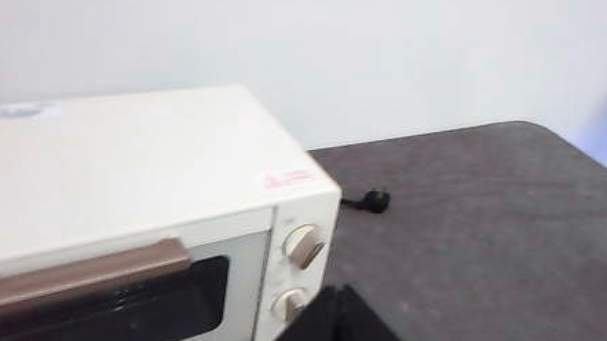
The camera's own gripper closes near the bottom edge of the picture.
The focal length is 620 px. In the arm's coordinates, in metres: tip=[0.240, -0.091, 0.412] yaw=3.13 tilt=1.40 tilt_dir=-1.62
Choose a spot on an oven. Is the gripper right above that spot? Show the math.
Oven: pixel (94, 261)
Where the gripper would land: below the image
Error right in the image ≈ -0.134 m
Error up in the image ≈ 0.250 m
Image right, in the arm's axes = (cos(yaw), sin(yaw)) = (cos(3.13), sin(3.13)) = (-1.000, 0.012)
Image up, in the arm's axes = (-sin(yaw), cos(yaw)) = (-0.012, -1.000)
Move = error right × image right + error up × image up = -0.134 × (-1.000, 0.012) + 0.250 × (-0.012, -1.000) = (0.131, -0.252) m
Target = tip + move = (0.240, -0.091) + (0.131, -0.252) = (0.371, -0.343) m
Length of the move = √(0.131² + (-0.252)²) = 0.284 m
Lined up (within 0.02 m)? 0.284 ≥ 0.02, so no
